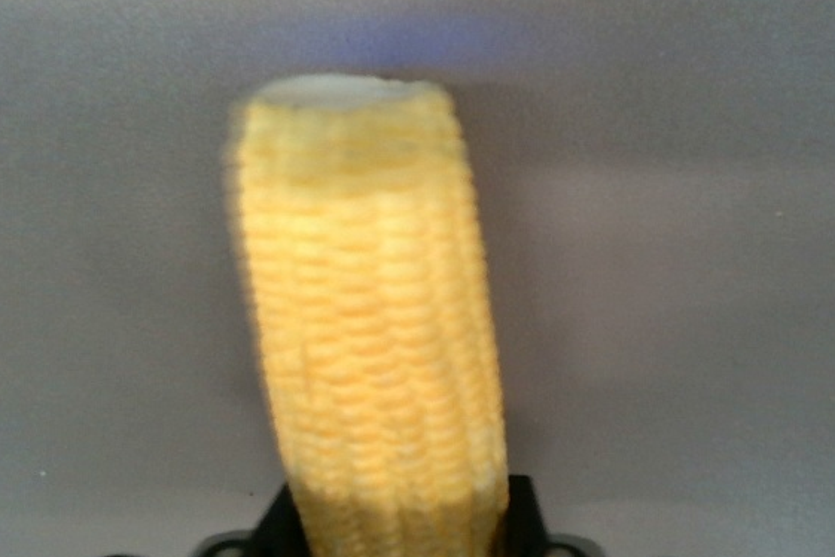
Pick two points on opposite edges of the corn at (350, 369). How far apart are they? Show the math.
Physical span ≈ 4.7 cm
Opposite edges: (266, 382), (494, 347)
Apparent span = √((494 − 266)² + (382 − 347)²) = 231 px
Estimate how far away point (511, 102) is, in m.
0.118
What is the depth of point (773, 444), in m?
0.156
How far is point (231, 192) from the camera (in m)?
0.131
